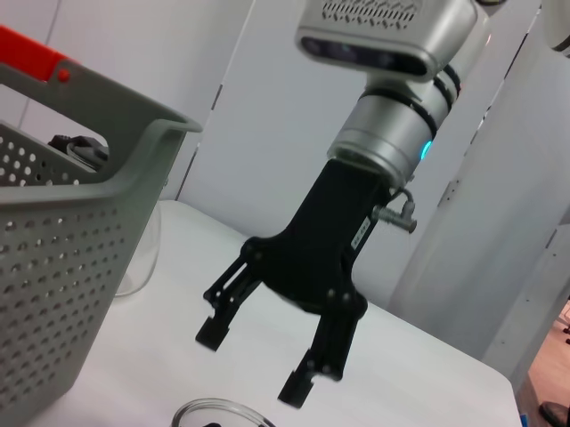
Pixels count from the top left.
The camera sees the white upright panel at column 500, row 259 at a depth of 88.1 centimetres.
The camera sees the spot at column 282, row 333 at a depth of 58.4 centimetres.
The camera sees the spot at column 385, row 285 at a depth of 88.1 centimetres.
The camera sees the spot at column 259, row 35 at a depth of 84.4 centimetres.
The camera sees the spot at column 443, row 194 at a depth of 85.1 centimetres.
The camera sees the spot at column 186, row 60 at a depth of 75.3 centimetres.
